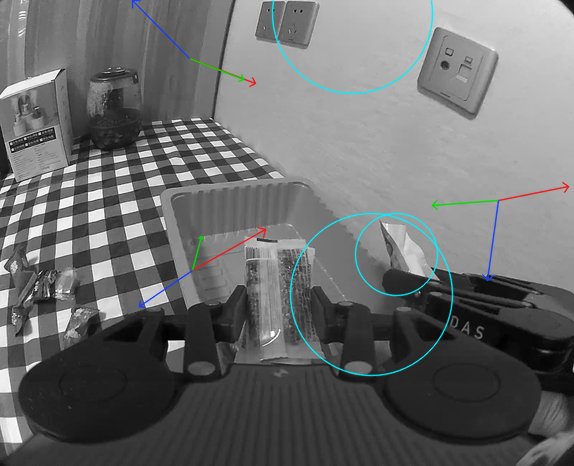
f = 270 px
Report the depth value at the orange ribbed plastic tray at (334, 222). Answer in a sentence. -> The orange ribbed plastic tray at (334, 222) is at a depth of 33.7 centimeters.
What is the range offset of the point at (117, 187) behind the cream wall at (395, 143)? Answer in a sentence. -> Measured from the camera, the point at (117, 187) sits behind the cream wall at (395, 143) by 7.0 centimeters.
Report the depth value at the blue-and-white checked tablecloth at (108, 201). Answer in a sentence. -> From the look of it, the blue-and-white checked tablecloth at (108, 201) is 35.6 centimeters from the camera.
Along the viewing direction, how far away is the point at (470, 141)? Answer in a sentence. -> Relative to the camera, the point at (470, 141) sits at a depth of 23.3 centimeters.
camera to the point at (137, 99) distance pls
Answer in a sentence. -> Measured from the camera, the point at (137, 99) is 44.3 centimeters away.
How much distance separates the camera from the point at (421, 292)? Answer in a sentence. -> Along the camera's viewing axis, the point at (421, 292) is 14.5 centimeters out.
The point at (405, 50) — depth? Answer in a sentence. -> From where the picture was taken, the point at (405, 50) is about 25.6 centimeters away.
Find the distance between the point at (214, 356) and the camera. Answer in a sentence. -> Seen from the camera, the point at (214, 356) lies at a depth of 6.6 centimeters.
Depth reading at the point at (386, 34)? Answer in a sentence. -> Along the camera's viewing axis, the point at (386, 34) is 26.7 centimeters out.
